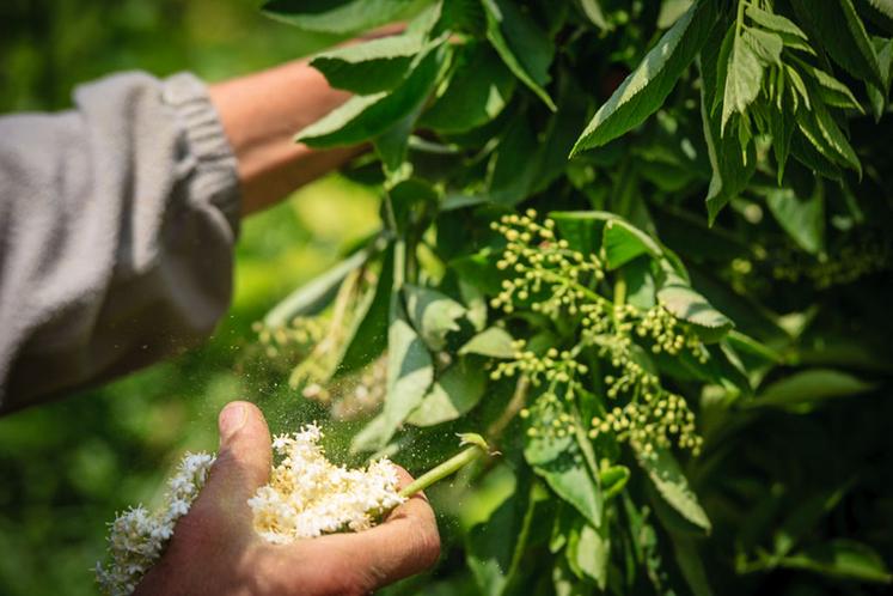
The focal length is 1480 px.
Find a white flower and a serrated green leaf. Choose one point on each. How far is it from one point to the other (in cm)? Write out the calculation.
White flower: at (319, 492), depth ≈ 70.2 cm
Serrated green leaf: at (720, 145), depth ≈ 71.0 cm
Offset across the image ≈ 25.2 cm
Depth offset = 71.0 - 70.2 = 0.8 cm
Total distance = √(offset across the image² + depth offset²) = √(25.2² + 0.8²) = 25.2 cm
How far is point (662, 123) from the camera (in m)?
0.940
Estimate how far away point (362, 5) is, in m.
0.975
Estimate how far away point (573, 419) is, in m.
0.844
